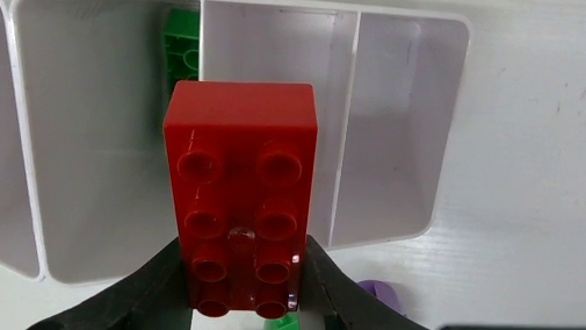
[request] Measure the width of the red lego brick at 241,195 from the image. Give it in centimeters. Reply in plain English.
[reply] A gripper closing on the red lego brick at 241,195 needs an opening of about 3.2 cm.
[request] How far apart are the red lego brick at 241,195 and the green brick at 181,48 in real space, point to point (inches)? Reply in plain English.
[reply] A string stretched from the red lego brick at 241,195 to the green brick at 181,48 would measure 5.5 in.
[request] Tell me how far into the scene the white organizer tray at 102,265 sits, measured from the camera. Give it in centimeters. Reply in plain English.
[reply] Measured from the camera, the white organizer tray at 102,265 is 16.4 cm away.
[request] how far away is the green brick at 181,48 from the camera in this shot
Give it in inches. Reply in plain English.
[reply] In camera coordinates, the green brick at 181,48 has a depth of 8.8 in.
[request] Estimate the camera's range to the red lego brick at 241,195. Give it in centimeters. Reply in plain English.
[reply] The distance between the lens and the red lego brick at 241,195 is 10.8 cm.
